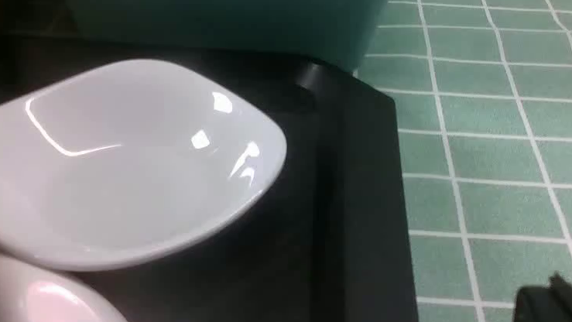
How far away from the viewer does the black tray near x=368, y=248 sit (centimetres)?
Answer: 28.7 centimetres
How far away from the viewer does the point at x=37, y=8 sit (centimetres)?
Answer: 46.3 centimetres
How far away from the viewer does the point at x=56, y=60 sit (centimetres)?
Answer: 40.4 centimetres
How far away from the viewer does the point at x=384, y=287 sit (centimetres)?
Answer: 27.1 centimetres
